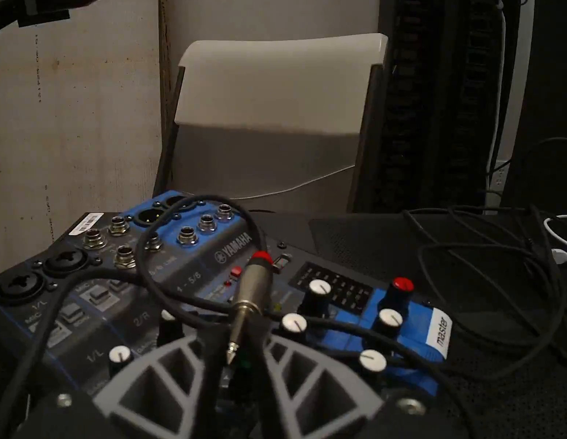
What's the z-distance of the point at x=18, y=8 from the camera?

21.1 cm

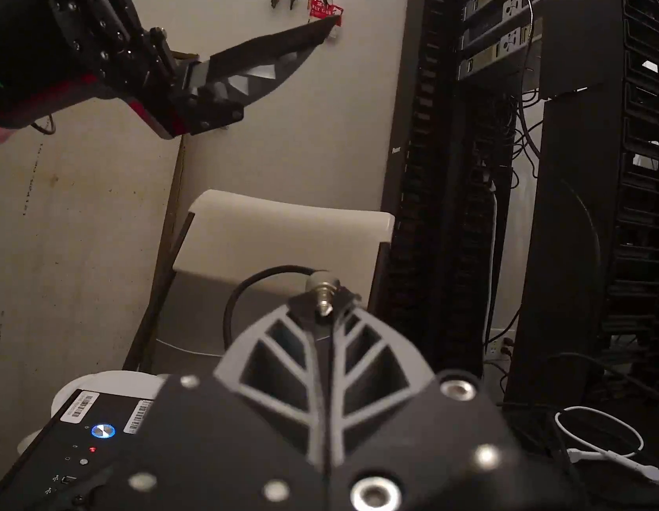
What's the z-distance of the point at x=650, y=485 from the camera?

27.1 cm

